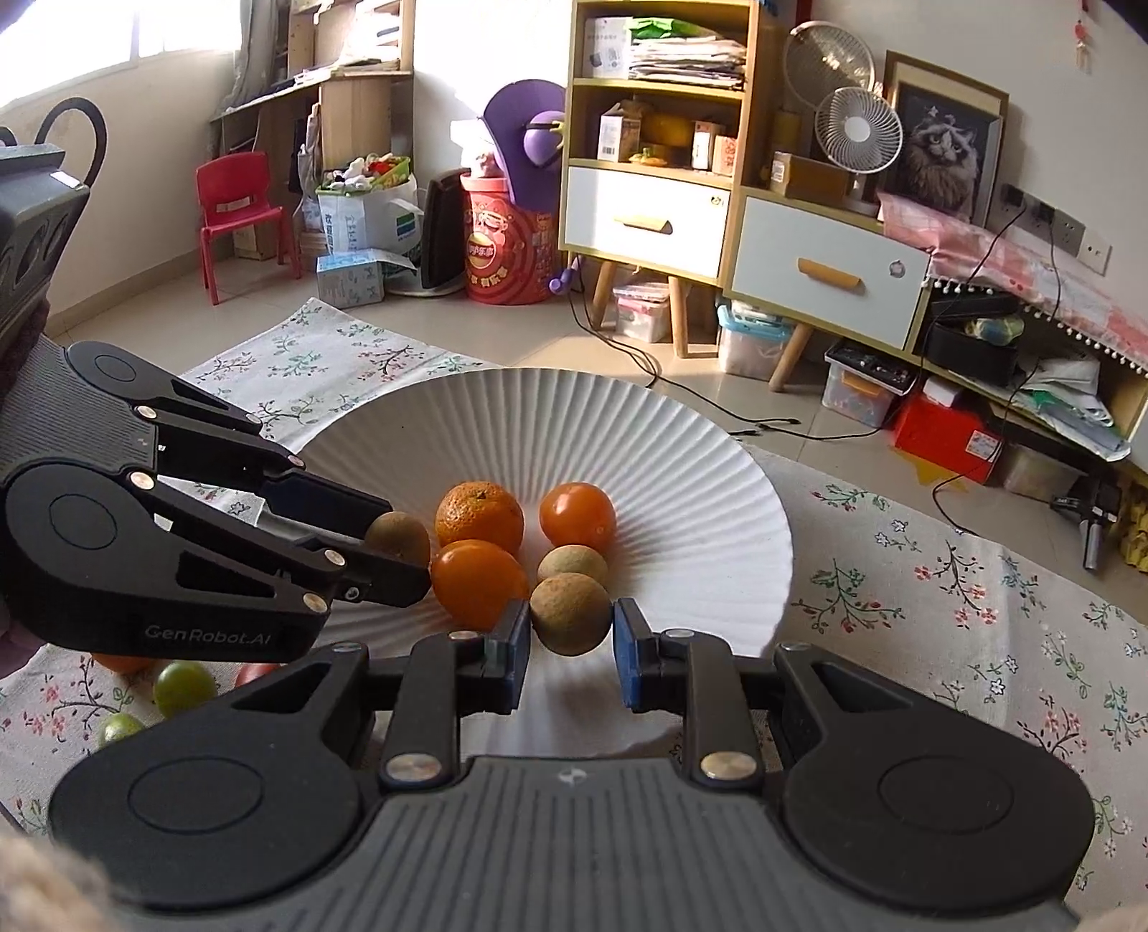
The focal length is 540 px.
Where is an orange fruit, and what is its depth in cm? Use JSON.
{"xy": [476, 577], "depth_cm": 17.9}
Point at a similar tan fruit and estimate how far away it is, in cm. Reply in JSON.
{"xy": [572, 613], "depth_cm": 13.9}
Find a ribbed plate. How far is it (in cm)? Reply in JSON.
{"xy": [703, 548], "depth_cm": 20.5}
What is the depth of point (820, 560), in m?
0.23
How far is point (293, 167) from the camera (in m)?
1.36
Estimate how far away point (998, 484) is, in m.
0.83
